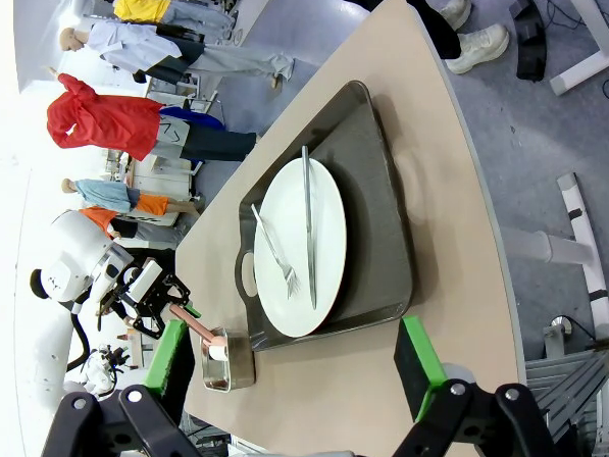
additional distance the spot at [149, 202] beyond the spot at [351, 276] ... 334 centimeters
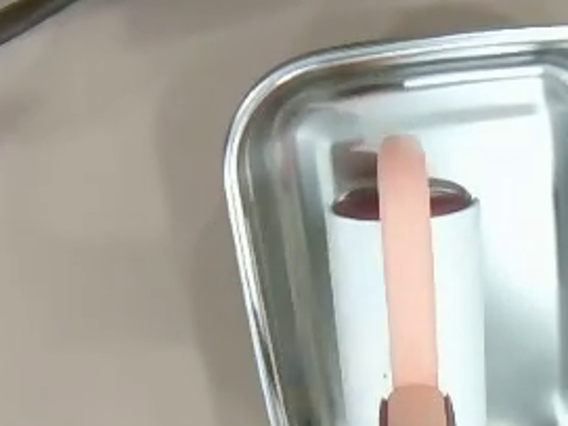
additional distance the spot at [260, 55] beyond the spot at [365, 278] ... 5 centimeters
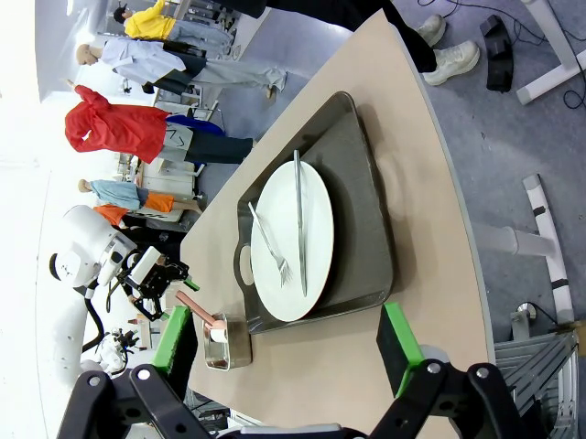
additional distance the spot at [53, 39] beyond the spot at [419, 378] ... 270 centimeters
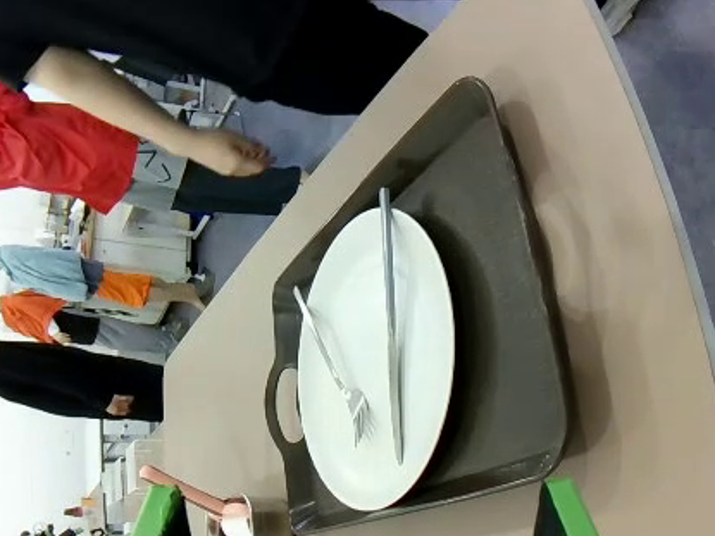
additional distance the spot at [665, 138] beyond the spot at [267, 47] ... 31 centimeters
